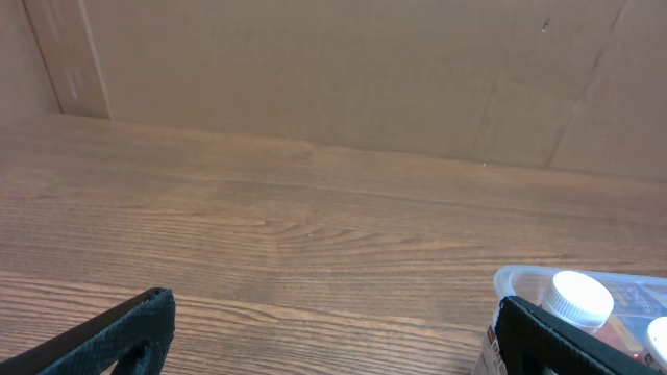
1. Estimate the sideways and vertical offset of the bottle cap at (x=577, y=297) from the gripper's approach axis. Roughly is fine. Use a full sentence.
To line the gripper up with the bottle cap at (x=577, y=297) in its own frame, it should move 13 cm to the right and 6 cm down.
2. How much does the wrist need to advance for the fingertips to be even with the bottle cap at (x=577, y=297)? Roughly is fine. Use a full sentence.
The fingertips would come level with the bottle cap at (x=577, y=297) after a forward move of 7 cm.
